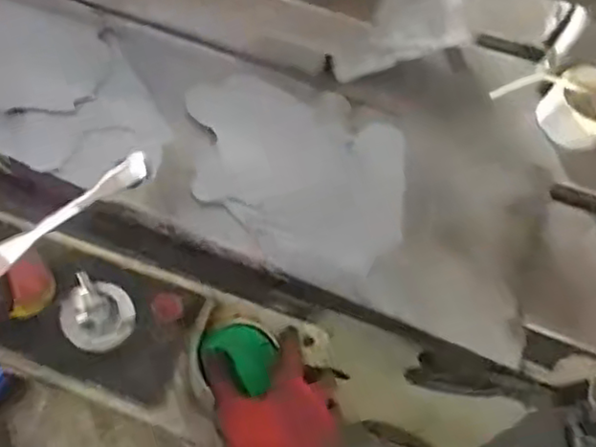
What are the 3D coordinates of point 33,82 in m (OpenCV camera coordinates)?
(-0.265, -0.140, 0.599)

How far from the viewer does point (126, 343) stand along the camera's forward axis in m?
0.620

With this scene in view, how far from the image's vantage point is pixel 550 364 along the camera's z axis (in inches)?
26.25

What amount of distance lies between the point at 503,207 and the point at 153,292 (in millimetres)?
338

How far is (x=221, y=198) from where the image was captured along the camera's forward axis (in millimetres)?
597

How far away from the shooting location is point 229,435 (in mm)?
512

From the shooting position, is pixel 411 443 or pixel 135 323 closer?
pixel 135 323

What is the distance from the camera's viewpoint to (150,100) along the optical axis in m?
0.619

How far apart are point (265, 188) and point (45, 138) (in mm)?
216

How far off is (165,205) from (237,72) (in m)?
0.156

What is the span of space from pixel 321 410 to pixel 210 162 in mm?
238

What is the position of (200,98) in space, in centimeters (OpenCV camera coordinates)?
(-9.8, -12.6, 62.9)

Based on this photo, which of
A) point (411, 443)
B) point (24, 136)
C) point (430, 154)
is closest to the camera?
point (24, 136)

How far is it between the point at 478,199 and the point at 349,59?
173mm

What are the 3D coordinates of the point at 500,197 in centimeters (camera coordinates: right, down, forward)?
(17.9, -2.8, 63.3)

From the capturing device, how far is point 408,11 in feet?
1.974

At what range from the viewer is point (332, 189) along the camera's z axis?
0.627 meters

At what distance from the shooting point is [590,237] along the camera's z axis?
64.2cm

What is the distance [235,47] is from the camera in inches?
25.67

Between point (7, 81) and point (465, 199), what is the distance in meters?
0.455

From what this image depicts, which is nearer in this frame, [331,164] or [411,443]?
[331,164]

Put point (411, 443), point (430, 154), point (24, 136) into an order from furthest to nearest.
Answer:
1. point (411, 443)
2. point (430, 154)
3. point (24, 136)
